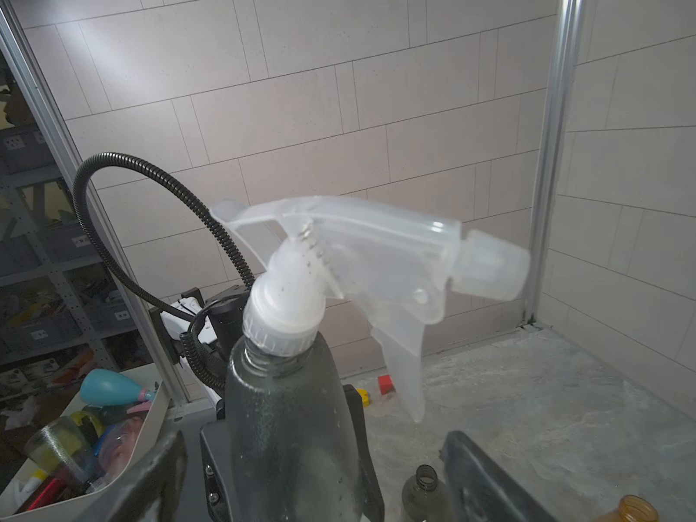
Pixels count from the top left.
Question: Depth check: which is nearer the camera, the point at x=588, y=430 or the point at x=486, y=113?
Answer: It looks like the point at x=588, y=430 is nearer.

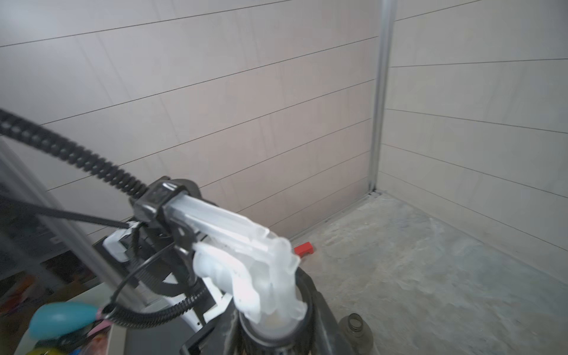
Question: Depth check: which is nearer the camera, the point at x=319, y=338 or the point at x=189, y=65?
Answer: It looks like the point at x=319, y=338 is nearer.

